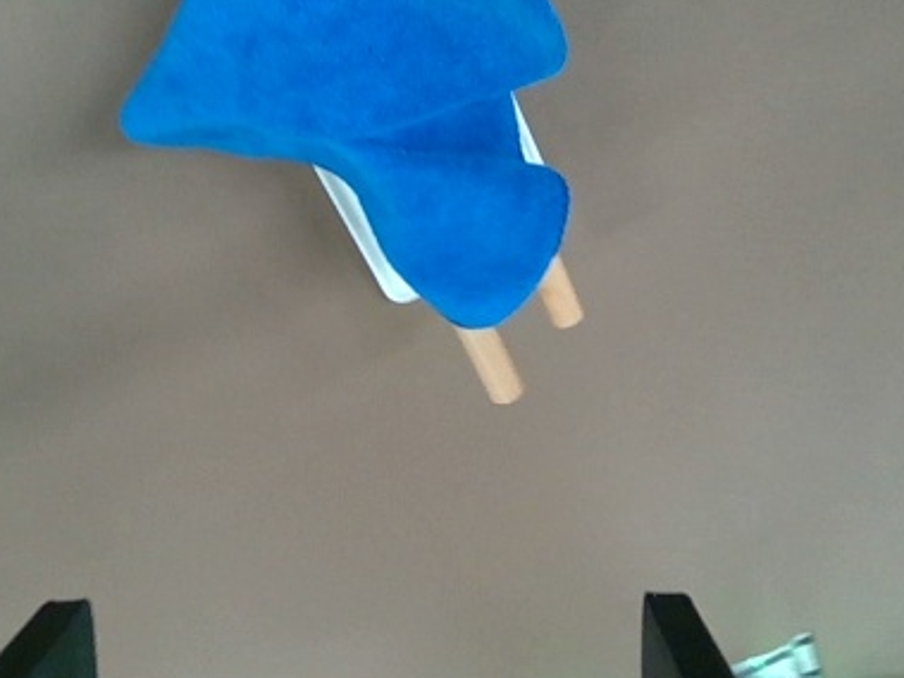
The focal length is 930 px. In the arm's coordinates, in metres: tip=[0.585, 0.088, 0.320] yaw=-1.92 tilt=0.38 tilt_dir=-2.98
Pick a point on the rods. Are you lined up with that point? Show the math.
Rods: pixel (494, 368)
Where the gripper would land: (281, 130)
Gap right in the image ≈ 0.074 m
Gap up in the image ≈ -0.072 m
Image right, in the arm's axes = (cos(yaw), sin(yaw)) = (cos(-1.92), sin(-1.92)) = (-0.342, -0.940)
Image up, in the arm's axes = (-sin(yaw), cos(yaw)) = (0.940, -0.342)
Move = gap right × image right + gap up × image up = 0.074 × (-0.342, -0.940) + (-0.072) × (0.940, -0.342) = (-0.093, -0.045) m
New position = tip + move = (0.585, 0.088) + (-0.093, -0.045) = (0.492, 0.043) m
Distance to move = √((-0.093)² + (-0.045)²) = 0.103 m
Lined up (within 0.02 m)? 0.103 ≥ 0.02, so no
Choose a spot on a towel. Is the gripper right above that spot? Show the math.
Towel: pixel (356, 75)
Where the gripper would land: (281, 130)
Gap right in the image ≈ 0.022 m
Gap up in the image ≈ 0.057 m
Image right, in the arm's axes = (cos(yaw), sin(yaw)) = (cos(-1.92), sin(-1.92)) = (-0.342, -0.940)
Image up, in the arm's axes = (-sin(yaw), cos(yaw)) = (0.940, -0.342)
Move = gap right × image right + gap up × image up = 0.022 × (-0.342, -0.940) + 0.057 × (0.940, -0.342) = (0.046, -0.040) m
New position = tip + move = (0.585, 0.088) + (0.046, -0.040) = (0.631, 0.048) m
Distance to move = √(0.046² + (-0.040)²) = 0.061 m
Lined up (within 0.02 m)? 0.061 ≥ 0.02, so no
